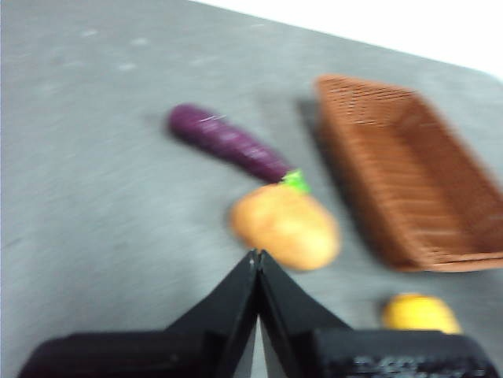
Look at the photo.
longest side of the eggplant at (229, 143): 138 mm
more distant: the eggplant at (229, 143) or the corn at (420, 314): The eggplant
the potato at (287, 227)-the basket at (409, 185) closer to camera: The potato
